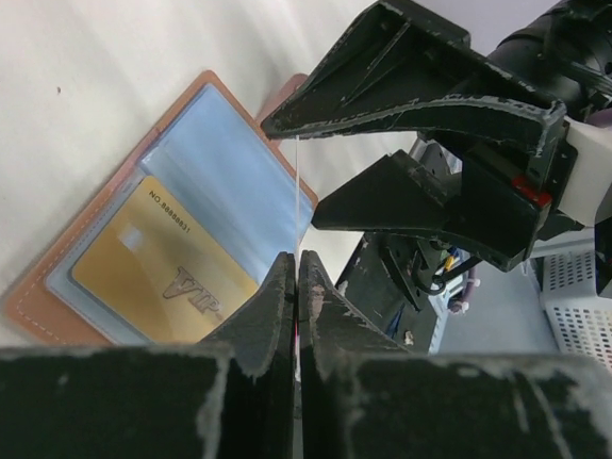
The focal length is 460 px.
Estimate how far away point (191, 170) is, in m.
0.214
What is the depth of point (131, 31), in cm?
21.6
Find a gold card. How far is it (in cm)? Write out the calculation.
Position in the image: (156, 269)
Edge pixels: (118, 314), (205, 230)
Size in the image = sqrt((205 - 118)^2 + (314 - 230)^2) = 121 px
Physical size: about 5.3 cm
Depth = focal length * physical size / size in the image = 460 * 5.3 / 121 = 20.1 cm
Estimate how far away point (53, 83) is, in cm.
18.0
